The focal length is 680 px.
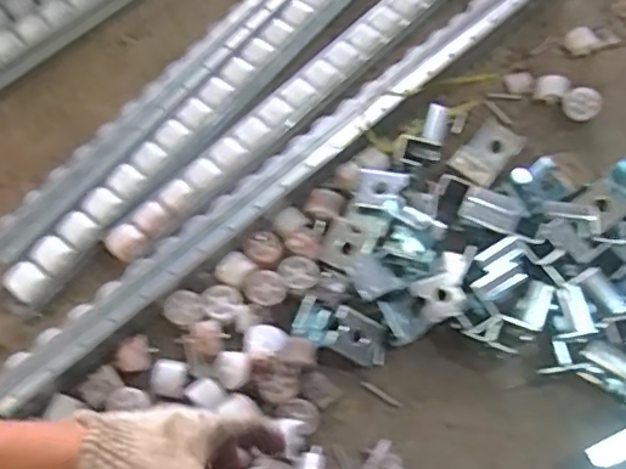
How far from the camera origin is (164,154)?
732 mm

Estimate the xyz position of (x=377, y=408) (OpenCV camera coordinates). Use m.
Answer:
(0.062, 0.170, 0.654)

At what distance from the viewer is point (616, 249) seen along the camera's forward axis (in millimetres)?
673

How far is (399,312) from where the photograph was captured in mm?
672

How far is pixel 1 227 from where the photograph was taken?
69.7 cm

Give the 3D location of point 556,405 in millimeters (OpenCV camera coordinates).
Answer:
(234, 165, 654)

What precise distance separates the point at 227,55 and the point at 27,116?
0.247m

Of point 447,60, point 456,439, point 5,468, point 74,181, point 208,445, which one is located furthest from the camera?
point 447,60

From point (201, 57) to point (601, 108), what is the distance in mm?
459

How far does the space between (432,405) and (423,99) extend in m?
0.336

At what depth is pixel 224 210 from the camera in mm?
702

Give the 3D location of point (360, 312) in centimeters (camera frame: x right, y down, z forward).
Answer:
(4.7, 7.9, 67.3)

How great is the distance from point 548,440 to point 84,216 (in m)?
0.507

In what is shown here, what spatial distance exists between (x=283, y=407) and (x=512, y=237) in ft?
0.923

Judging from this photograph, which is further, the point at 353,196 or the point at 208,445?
the point at 353,196

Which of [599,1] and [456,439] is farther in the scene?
[599,1]

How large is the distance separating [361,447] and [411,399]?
0.227ft

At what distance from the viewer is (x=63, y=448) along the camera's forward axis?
15.64 inches

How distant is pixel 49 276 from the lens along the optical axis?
669 millimetres

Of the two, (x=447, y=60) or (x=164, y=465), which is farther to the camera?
(x=447, y=60)

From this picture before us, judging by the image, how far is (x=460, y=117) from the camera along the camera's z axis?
0.792 metres

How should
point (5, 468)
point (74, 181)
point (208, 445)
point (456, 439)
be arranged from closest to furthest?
point (5, 468) → point (208, 445) → point (456, 439) → point (74, 181)

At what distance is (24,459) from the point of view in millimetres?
387
